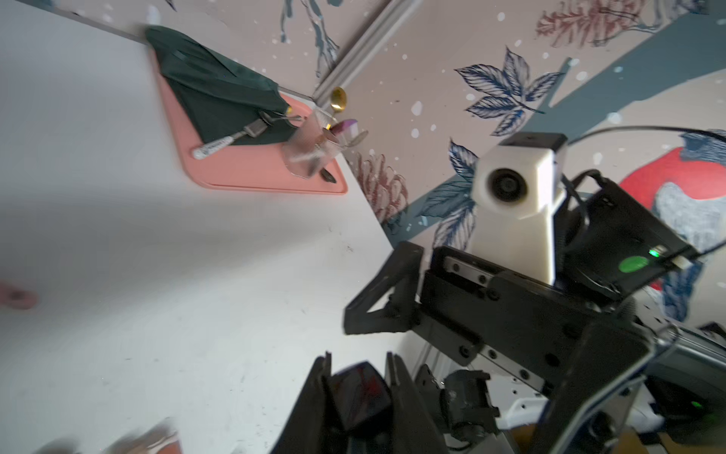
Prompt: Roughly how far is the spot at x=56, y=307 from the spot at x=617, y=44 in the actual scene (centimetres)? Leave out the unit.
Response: 90.4

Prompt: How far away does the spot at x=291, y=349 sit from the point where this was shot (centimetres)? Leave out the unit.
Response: 36.0

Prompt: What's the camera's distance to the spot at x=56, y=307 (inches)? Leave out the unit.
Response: 8.6

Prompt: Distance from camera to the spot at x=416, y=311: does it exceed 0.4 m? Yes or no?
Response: No

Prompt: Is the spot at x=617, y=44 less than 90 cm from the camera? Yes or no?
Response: Yes

